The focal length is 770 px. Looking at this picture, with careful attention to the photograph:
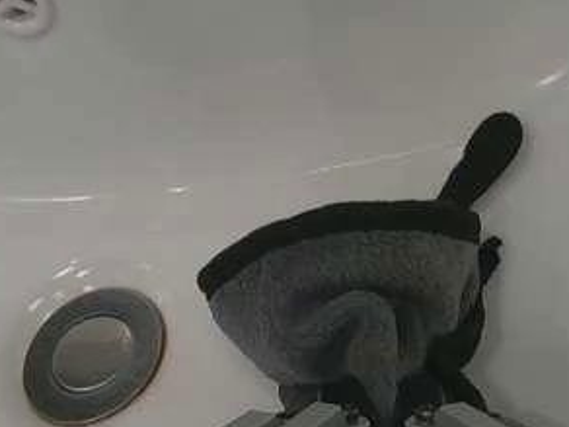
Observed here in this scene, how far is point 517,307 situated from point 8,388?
19.9 cm

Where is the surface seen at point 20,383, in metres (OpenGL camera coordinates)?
(-0.104, -0.067, -0.307)

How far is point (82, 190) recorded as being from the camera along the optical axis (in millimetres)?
331

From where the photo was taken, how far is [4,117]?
318 mm

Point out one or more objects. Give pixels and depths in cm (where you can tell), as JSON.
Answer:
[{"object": "drain", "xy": [92, 353], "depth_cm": 30.4}, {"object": "towel", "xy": [345, 291]}]

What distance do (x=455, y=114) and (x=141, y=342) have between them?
14.8 centimetres

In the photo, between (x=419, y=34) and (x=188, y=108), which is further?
(x=188, y=108)

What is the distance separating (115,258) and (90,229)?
0.019 meters

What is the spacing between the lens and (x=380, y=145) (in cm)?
28.2

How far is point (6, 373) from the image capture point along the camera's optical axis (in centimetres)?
31.1

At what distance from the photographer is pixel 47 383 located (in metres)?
0.303

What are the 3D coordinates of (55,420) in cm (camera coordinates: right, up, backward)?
(-8.6, -7.8, -29.2)

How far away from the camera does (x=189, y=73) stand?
0.286m

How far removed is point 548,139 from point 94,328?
190mm

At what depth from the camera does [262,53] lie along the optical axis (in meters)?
0.273

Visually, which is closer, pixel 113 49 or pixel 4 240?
pixel 113 49

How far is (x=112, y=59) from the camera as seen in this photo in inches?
11.38

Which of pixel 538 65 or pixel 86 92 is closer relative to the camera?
pixel 538 65
